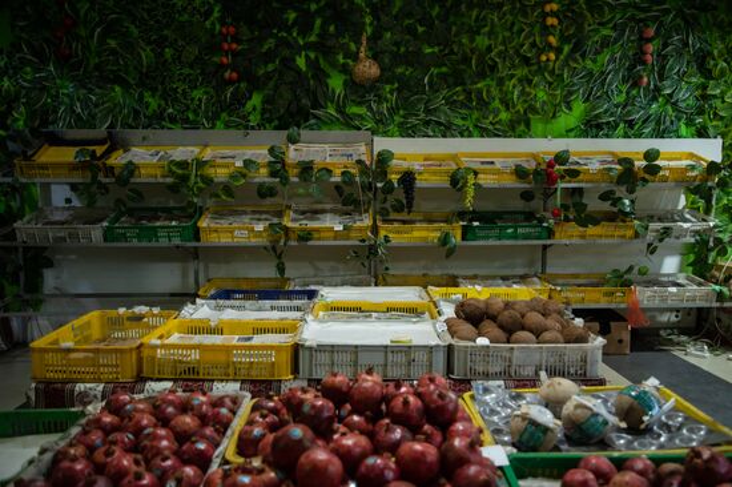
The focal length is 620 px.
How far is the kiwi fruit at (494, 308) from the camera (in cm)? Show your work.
Edges: (495, 297), (495, 319)
Actual size ≈ 12.1 cm
Size in pixels = 319 − 297 = 22 px
Distance = focal length × actual size ÷ size in pixels = 620 × 12.1 ÷ 22 = 341.0 cm
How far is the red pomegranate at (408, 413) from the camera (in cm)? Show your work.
Edges: (387, 410), (424, 410)
Actual size ≈ 11.5 cm
Size in pixels = 424 − 387 = 37 px
Distance = focal length × actual size ÷ size in pixels = 620 × 11.5 ÷ 37 = 192.7 cm
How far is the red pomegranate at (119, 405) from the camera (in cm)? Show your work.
Edges: (108, 411), (127, 393)
Actual size ≈ 9.6 cm
Size in pixels = √((127 − 108)² + (411 − 393)²) = 26 px
Distance = focal length × actual size ÷ size in pixels = 620 × 9.6 ÷ 26 = 228.9 cm
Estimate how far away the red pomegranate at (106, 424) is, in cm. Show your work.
Edges: (89, 417), (118, 428)
Actual size ≈ 10.3 cm
Size in pixels = √((118 − 89)² + (428 − 417)²) = 31 px
Distance = focal length × actual size ÷ size in pixels = 620 × 10.3 ÷ 31 = 206.0 cm
